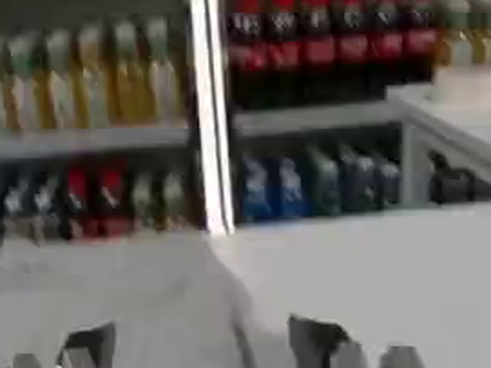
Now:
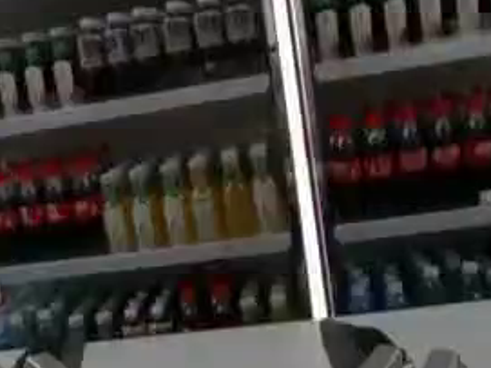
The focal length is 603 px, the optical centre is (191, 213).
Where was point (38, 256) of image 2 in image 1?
out of view
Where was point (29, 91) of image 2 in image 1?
out of view
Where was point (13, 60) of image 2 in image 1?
out of view
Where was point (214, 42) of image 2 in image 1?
out of view
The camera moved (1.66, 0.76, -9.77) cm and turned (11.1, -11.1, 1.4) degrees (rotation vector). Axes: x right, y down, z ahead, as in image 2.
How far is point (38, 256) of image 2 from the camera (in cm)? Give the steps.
In image 1: out of view, so can't triangulate
Depth ≈ 147.4 cm
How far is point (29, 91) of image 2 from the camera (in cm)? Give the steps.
In image 1: out of view, so can't triangulate
Depth ≈ 144.8 cm
